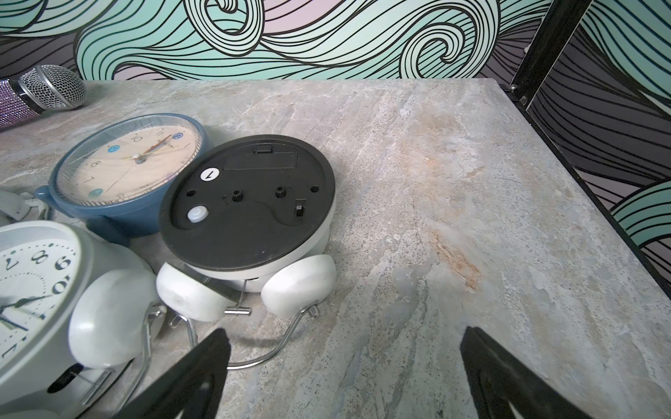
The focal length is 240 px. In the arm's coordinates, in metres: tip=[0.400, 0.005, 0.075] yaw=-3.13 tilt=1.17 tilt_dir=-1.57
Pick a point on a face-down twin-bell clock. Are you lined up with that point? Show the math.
Face-down twin-bell clock: at (251, 203)
Spot straight below the gripper: (339, 371)
Gap right in the picture ≈ -0.065 m
Gap up in the picture ≈ 0.087 m
Picture right, in the arm's axes = (cos(yaw), sin(yaw)) = (cos(-3.13), sin(-3.13)) = (-1.000, -0.012)
Picture up, in the arm's axes = (-sin(yaw), cos(yaw)) = (0.012, -1.000)
Move = gap right * picture right + gap up * picture up = -0.065 * (-1.000, -0.012) + 0.087 * (0.012, -1.000) = (0.066, -0.086) m
Target = tip + move = (0.400, 0.005) + (0.066, -0.086) = (0.466, -0.081) m
Distance to move = sqrt(0.066^2 + (-0.086)^2) = 0.108 m
Lined up (within 0.02 m)? 0.108 >= 0.02, so no
